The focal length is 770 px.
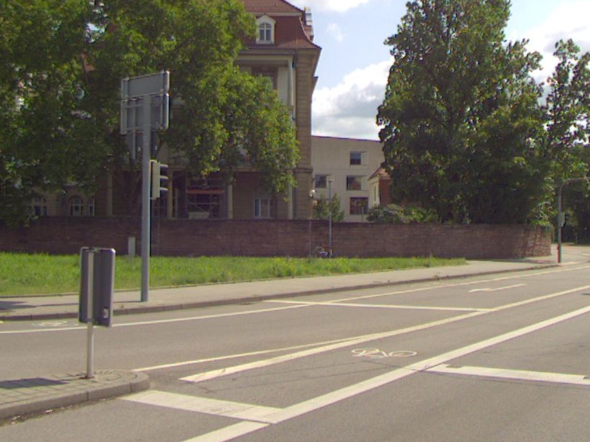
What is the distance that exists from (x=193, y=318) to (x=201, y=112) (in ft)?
116

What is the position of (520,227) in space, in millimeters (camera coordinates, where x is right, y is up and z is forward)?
(16520, -427, 56481)

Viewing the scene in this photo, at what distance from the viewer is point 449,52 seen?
56.6m

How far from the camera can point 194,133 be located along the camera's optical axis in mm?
41702

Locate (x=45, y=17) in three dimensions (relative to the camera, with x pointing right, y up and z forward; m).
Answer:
(-14.26, 11.20, 43.17)

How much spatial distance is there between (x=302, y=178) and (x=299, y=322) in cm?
4748

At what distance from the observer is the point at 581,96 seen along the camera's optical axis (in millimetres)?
56372

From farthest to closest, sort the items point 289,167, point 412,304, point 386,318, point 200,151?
point 289,167
point 200,151
point 412,304
point 386,318

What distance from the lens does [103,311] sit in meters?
7.76

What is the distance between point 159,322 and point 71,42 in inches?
1312

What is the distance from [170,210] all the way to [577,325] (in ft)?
155

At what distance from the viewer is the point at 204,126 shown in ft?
139

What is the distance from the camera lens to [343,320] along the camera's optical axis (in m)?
13.0

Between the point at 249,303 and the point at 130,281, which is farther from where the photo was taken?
the point at 130,281

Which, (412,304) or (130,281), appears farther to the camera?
(130,281)

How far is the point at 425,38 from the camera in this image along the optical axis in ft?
200

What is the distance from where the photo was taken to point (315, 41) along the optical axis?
59.3 metres

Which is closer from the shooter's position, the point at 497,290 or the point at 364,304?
the point at 364,304

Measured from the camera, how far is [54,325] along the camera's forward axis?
12.3m

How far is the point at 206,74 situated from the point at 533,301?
1168 inches

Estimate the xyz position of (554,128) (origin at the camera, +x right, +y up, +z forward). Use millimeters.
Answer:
(19268, 6634, 56945)

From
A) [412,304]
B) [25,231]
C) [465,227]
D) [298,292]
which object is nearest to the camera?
[412,304]

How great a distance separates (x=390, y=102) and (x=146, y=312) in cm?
6482
